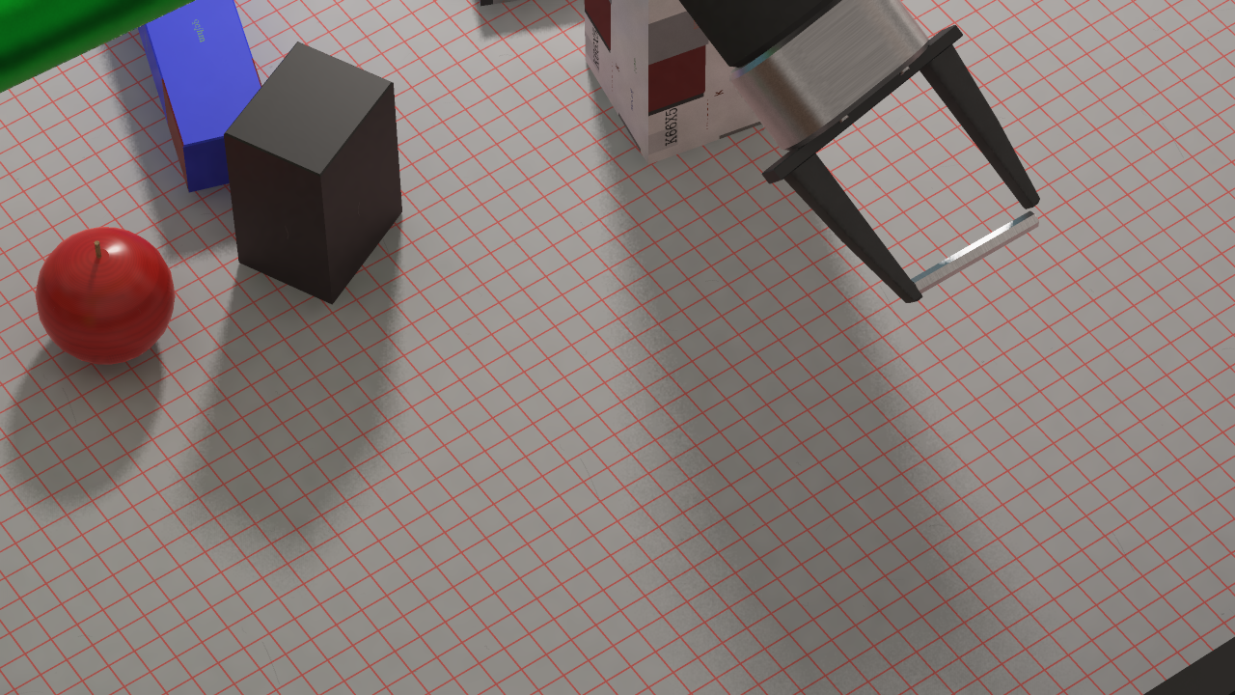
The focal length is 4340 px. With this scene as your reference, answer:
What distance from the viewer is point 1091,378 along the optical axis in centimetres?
207.4

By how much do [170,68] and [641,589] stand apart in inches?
14.56

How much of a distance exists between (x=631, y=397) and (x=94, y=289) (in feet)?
0.85

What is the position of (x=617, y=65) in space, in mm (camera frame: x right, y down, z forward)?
(0, -139, 2144)

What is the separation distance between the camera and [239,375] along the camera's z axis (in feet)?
6.81

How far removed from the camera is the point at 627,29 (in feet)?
6.91

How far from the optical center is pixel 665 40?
2084mm

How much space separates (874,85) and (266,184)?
36.0cm

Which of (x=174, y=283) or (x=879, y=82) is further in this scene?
(x=174, y=283)

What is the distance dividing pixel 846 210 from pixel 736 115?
0.33m

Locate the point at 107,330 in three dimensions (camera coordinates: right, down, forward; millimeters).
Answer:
(-240, -8, 2040)

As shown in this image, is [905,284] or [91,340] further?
[91,340]

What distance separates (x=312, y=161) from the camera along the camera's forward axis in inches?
79.85

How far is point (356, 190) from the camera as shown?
2.07m

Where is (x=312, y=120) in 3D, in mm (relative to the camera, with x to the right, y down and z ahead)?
(-144, -107, 2043)

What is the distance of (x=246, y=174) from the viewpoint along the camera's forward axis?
2055mm

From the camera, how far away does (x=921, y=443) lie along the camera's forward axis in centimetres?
205.1

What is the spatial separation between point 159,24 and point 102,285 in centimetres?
18.3

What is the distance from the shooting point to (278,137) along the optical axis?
80.20 inches

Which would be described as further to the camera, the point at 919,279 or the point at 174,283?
the point at 174,283

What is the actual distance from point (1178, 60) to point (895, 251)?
0.629 feet
